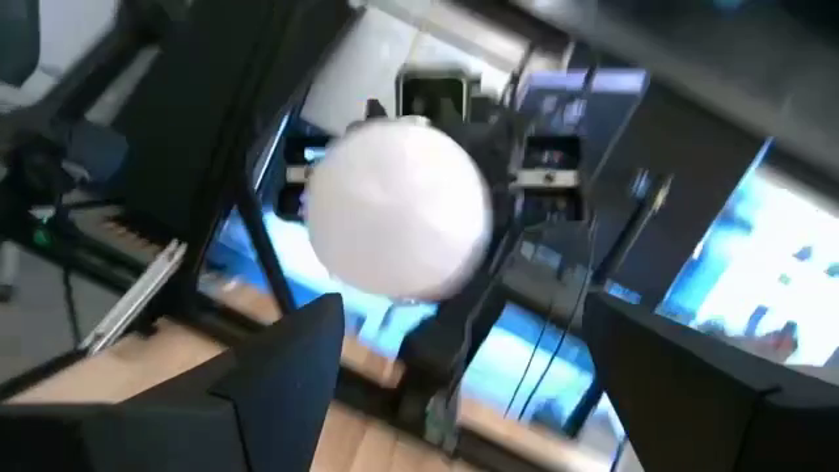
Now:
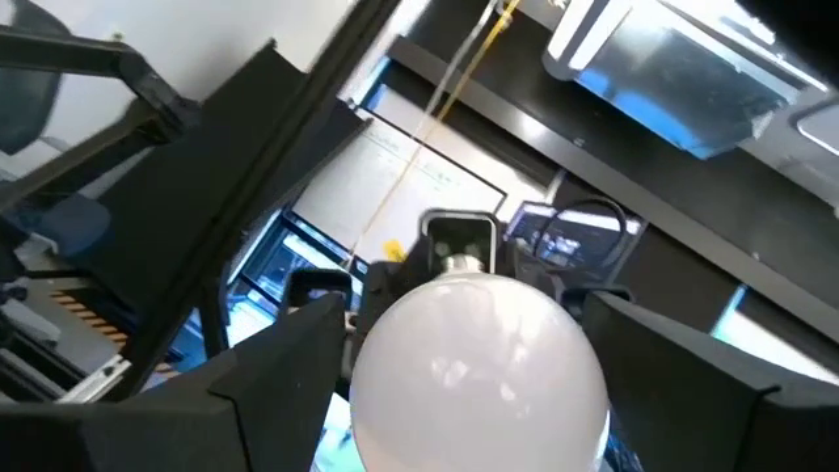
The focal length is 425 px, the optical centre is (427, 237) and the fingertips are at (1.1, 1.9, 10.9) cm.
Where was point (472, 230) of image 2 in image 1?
[449, 90]
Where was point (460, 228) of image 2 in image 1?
[438, 89]
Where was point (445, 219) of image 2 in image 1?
[419, 80]
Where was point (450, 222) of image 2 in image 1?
[426, 83]
